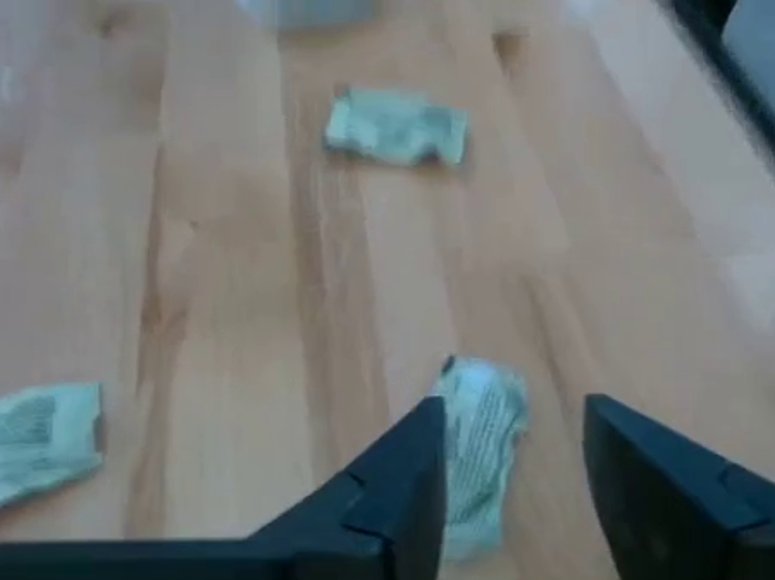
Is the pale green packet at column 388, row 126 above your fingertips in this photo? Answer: yes
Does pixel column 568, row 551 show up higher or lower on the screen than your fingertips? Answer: lower
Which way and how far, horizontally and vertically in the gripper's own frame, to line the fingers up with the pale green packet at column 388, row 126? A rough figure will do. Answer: left by 4 centimetres, up by 5 centimetres
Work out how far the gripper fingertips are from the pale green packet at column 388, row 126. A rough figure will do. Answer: 14 centimetres
